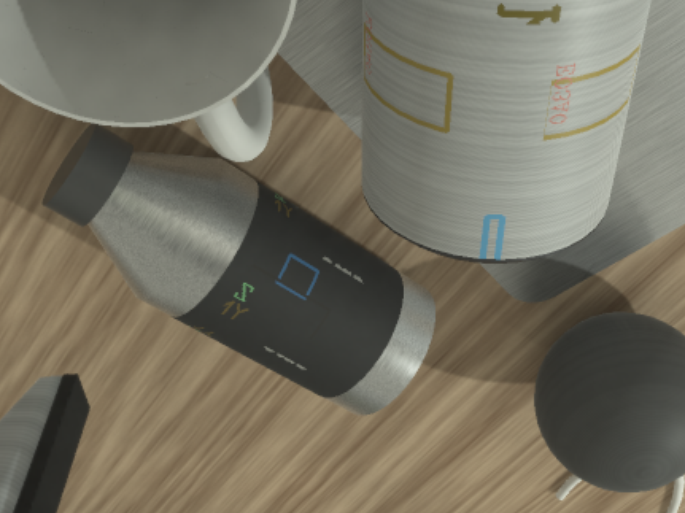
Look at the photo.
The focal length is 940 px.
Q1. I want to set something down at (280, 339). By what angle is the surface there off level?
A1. 3°

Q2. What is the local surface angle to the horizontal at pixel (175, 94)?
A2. 89°

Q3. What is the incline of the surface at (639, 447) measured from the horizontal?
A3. 22°

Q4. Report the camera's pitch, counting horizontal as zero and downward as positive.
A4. 50°

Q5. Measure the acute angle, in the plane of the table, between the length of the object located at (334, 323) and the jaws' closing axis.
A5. 43°

